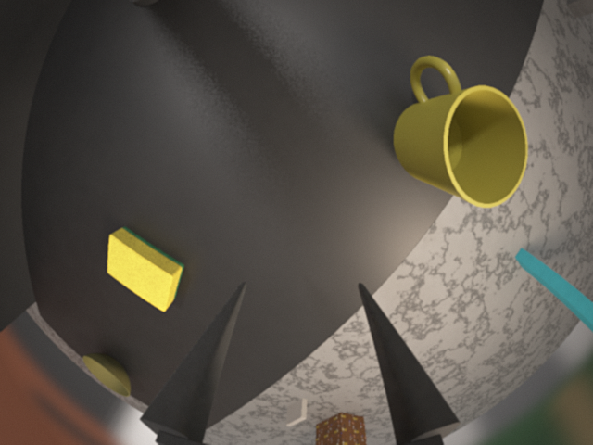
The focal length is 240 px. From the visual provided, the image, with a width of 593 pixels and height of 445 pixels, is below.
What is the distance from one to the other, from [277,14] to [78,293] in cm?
62.5

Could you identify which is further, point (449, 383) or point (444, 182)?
point (449, 383)

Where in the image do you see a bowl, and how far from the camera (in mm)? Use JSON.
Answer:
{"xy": [105, 375], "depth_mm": 426}

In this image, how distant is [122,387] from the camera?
1.404ft

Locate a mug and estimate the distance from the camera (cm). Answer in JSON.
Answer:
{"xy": [472, 139], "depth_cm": 19.4}

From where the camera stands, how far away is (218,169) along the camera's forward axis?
24.9 centimetres

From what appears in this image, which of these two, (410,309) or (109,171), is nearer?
(109,171)

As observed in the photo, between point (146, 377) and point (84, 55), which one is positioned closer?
point (84, 55)

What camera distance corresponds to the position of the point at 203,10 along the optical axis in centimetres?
18.4

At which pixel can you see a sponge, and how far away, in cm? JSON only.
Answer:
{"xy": [144, 268], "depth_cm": 26.2}

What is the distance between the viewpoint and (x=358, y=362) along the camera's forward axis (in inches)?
59.54

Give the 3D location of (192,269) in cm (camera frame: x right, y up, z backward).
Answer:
(-14.1, -6.3, -29.6)

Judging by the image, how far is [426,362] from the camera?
151.1 cm

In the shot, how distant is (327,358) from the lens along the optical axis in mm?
1509

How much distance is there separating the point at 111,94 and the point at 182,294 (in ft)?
1.006

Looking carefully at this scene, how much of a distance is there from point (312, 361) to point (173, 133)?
1.723 meters

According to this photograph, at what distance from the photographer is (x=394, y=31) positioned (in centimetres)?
18.4

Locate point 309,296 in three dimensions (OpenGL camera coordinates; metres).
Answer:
(0.016, -0.095, -0.296)

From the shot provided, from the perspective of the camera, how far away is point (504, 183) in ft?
0.470

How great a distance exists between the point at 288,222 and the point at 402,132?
15.4 cm
